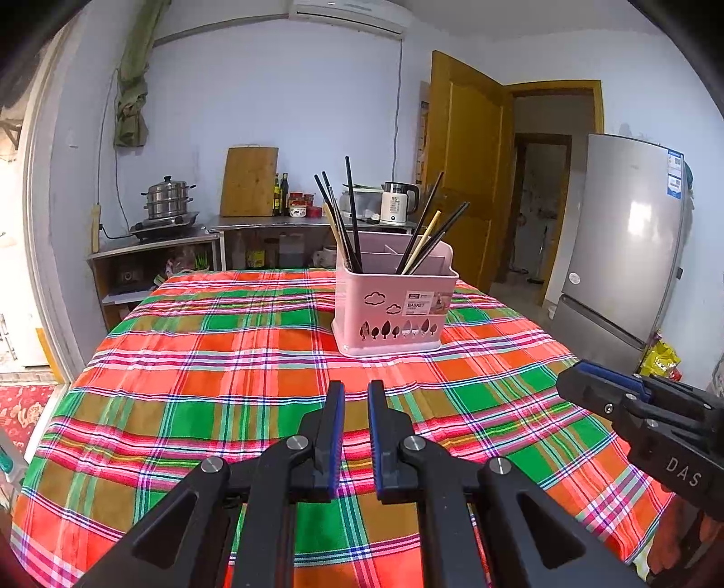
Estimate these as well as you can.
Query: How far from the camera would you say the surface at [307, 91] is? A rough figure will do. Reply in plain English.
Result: The camera is separated from the surface at [307, 91] by 1.3 m.
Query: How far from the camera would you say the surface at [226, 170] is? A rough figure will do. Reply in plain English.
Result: The camera is separated from the surface at [226, 170] by 1.4 m.
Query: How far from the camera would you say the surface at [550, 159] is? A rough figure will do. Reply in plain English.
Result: The camera is separated from the surface at [550, 159] by 2.4 m.
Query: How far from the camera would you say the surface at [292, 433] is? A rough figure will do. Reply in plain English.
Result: The camera is separated from the surface at [292, 433] by 0.2 m.
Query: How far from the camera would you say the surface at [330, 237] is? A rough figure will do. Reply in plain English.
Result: The camera is separated from the surface at [330, 237] by 1.8 m.
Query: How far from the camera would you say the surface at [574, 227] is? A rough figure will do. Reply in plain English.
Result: The camera is separated from the surface at [574, 227] by 2.1 m.
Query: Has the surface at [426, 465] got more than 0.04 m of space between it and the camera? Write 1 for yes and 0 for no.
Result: 1
